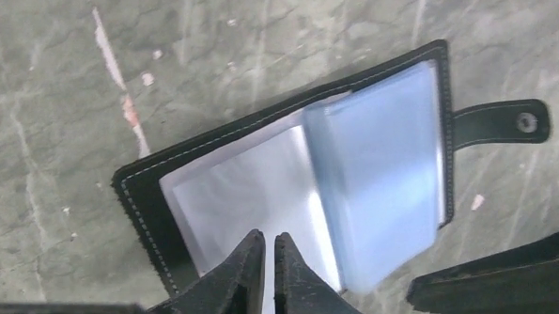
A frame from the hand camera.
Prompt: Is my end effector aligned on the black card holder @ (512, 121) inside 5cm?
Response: no

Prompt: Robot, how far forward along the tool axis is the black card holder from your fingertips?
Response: 6.9cm

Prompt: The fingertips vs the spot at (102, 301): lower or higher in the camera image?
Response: higher

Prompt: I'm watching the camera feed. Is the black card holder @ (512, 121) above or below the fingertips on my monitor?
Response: above

